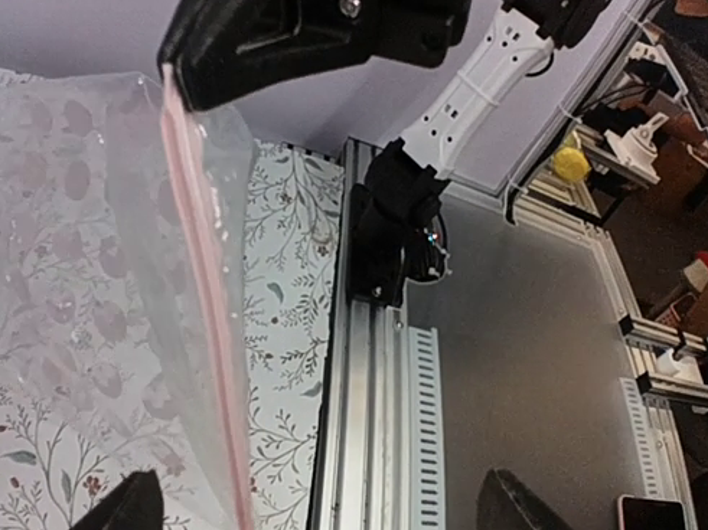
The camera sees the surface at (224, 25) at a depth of 0.094 m.
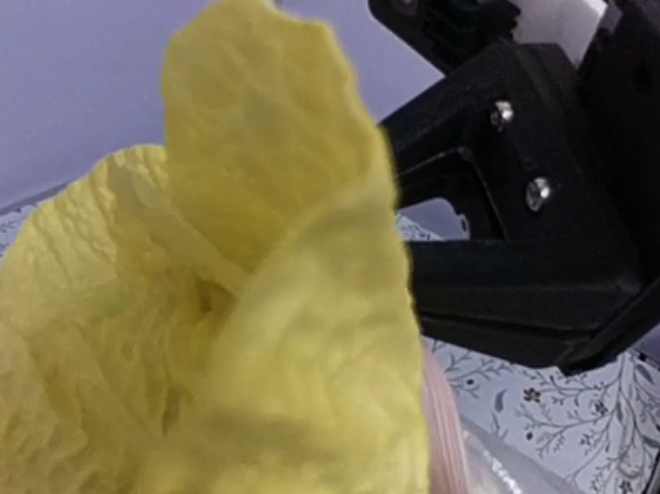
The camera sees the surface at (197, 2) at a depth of 0.711 m.
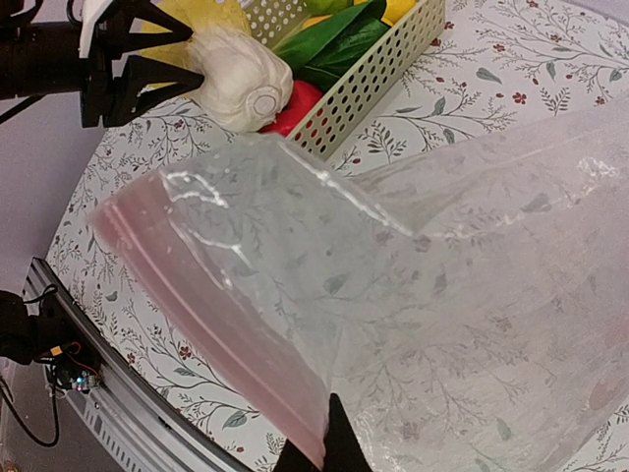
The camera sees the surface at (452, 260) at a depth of 0.278 m.
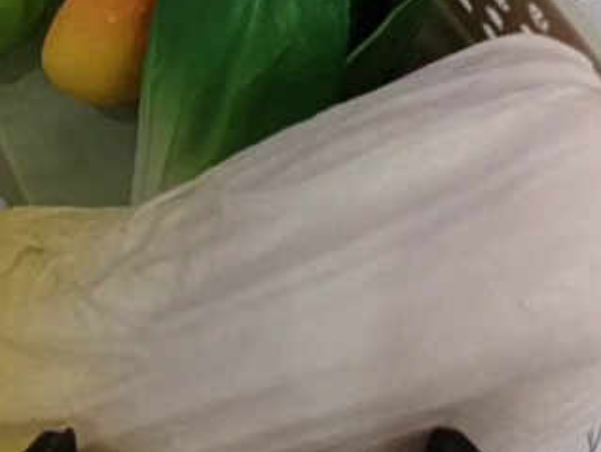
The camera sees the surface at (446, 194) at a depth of 0.090 m.
